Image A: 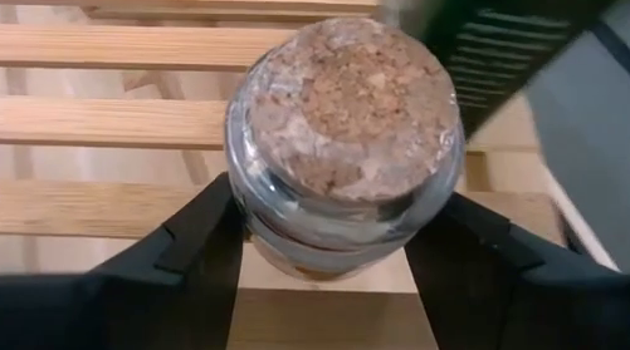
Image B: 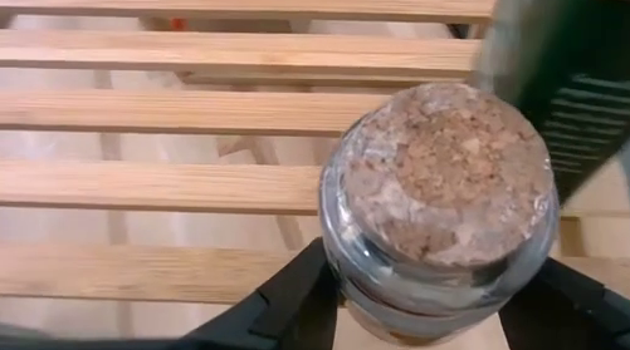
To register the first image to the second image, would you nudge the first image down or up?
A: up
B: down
B
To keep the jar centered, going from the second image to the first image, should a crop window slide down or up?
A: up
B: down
A
